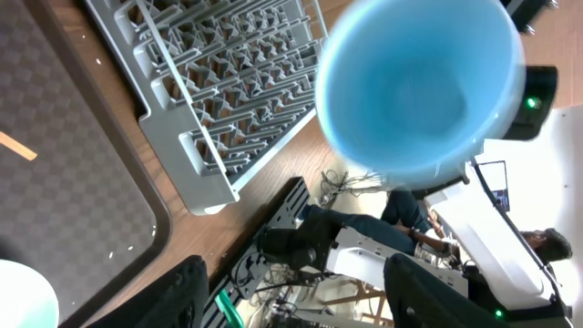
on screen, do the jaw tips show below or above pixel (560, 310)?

Above.

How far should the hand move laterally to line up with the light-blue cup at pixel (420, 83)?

Right by 65mm.

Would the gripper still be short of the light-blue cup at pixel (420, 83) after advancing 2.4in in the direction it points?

Yes.

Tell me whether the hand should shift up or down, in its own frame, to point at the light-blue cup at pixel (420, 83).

Up.

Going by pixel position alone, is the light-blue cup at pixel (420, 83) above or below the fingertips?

Above.

